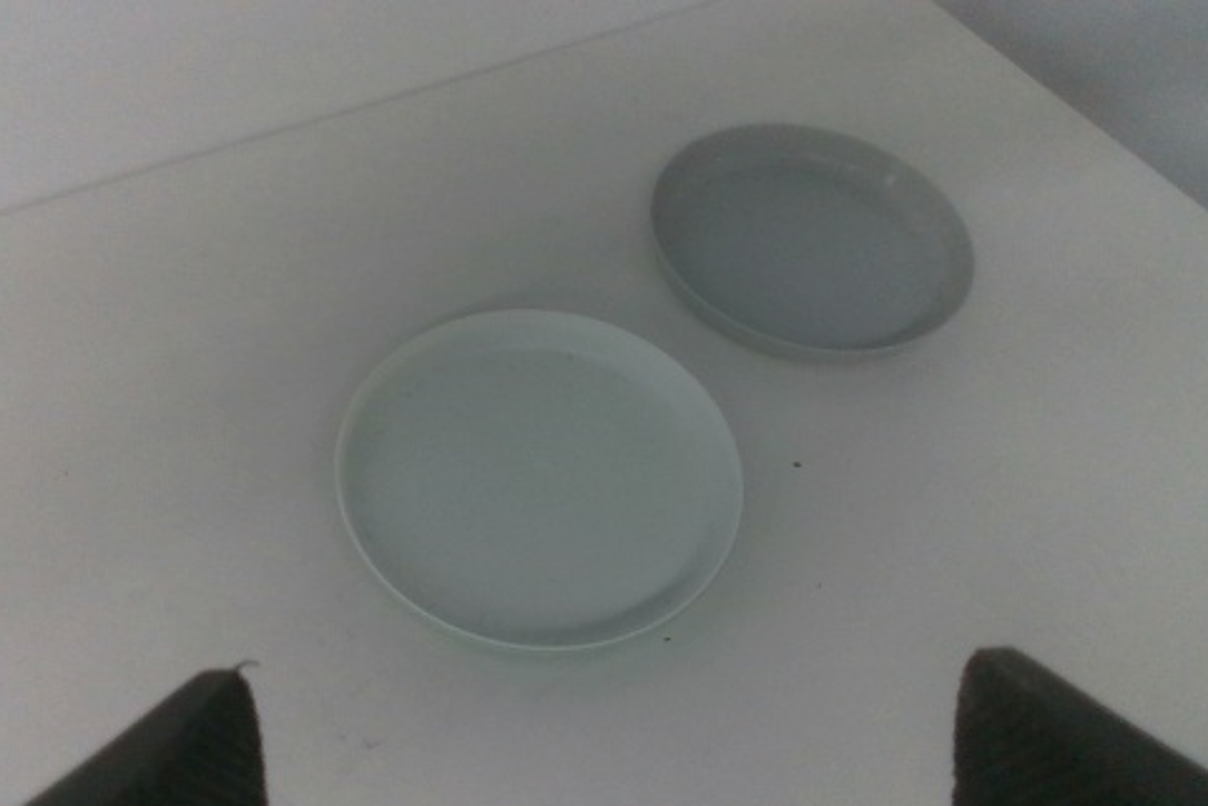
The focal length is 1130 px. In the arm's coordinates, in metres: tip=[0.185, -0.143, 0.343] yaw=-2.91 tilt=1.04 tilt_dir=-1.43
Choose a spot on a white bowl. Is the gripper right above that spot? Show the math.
White bowl: pixel (538, 473)
Going straight down, the gripper lands: below the image
Error right in the image ≈ 0.023 m
Error up in the image ≈ 0.271 m
Image right, in the arm's axes = (cos(yaw), sin(yaw)) = (cos(-2.91), sin(-2.91)) = (-0.973, -0.230)
Image up, in the arm's axes = (-sin(yaw), cos(yaw)) = (0.230, -0.973)
Move = error right × image right + error up × image up = 0.023 × (-0.973, -0.230) + 0.271 × (0.230, -0.973) = (0.040, -0.269) m
Target = tip + move = (0.185, -0.143) + (0.040, -0.269) = (0.225, -0.412) m
Length of the move = √(0.040² + (-0.269)²) = 0.272 m
Lined up (within 0.02 m)? 0.272 ≥ 0.02, so no
